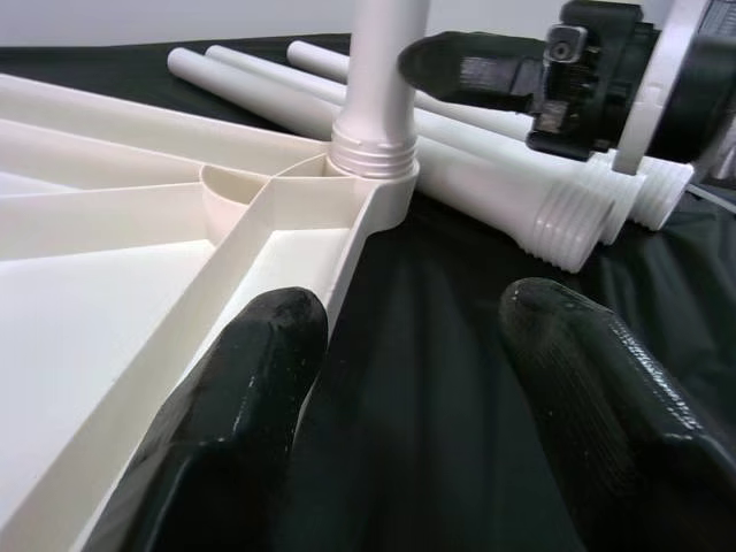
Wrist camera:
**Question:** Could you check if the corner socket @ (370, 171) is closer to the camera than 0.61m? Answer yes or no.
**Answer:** Yes

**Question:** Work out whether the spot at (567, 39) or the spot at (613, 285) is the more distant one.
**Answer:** The spot at (613, 285)

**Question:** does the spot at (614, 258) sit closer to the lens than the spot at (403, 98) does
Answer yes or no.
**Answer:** No

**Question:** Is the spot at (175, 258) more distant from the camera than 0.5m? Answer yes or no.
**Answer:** No

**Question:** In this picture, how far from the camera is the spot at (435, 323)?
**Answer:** About 0.238m

